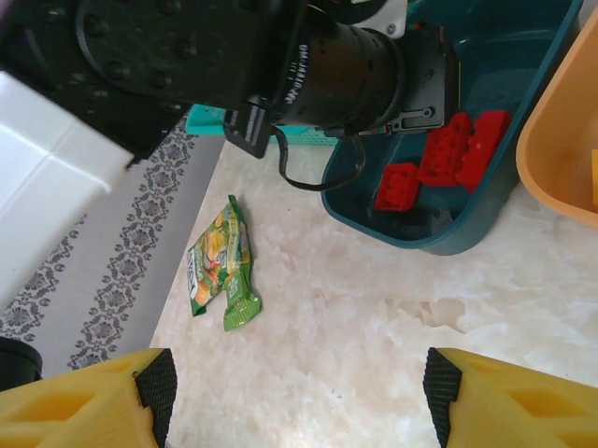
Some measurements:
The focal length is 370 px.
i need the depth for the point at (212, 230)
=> 58.6 cm.
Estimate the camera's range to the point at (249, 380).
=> 44.5 cm.
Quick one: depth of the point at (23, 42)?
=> 11.1 cm.
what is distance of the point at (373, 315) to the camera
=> 35.4 cm.
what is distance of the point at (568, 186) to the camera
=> 26.2 cm.
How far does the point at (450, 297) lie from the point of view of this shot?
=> 30.5 cm.
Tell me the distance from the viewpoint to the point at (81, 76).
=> 12.0 cm.
